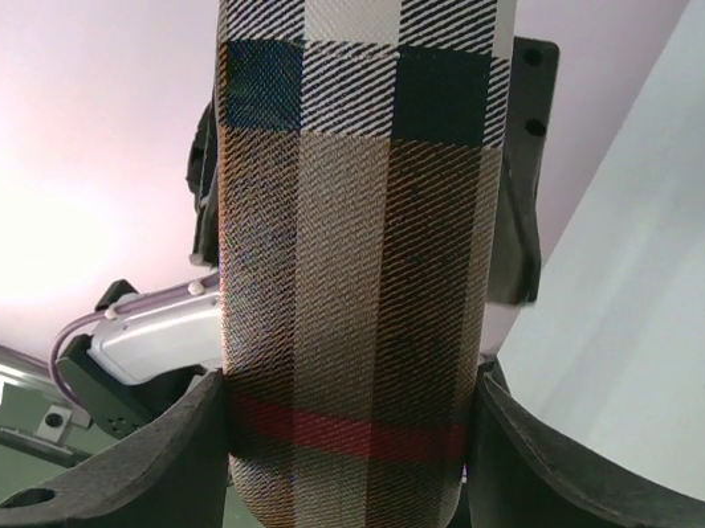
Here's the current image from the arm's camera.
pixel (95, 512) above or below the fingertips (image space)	below
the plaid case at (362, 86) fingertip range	8 cm
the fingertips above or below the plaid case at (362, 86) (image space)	below
